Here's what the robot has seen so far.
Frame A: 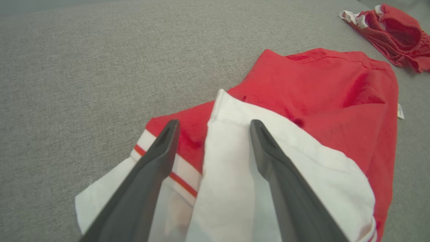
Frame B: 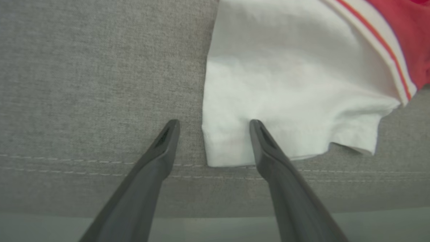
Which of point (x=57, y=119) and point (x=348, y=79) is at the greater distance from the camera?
point (x=348, y=79)
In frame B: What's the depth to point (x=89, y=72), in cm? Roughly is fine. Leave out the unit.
9
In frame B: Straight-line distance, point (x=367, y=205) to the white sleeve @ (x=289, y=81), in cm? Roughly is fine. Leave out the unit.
11
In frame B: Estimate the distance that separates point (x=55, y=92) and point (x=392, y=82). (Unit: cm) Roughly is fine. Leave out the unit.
20
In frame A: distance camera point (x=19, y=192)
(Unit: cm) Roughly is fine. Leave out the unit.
11
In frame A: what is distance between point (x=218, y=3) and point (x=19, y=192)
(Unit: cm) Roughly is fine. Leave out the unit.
34
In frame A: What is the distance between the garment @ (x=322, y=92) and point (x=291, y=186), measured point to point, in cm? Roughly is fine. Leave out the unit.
16
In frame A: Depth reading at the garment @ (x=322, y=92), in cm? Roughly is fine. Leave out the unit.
19
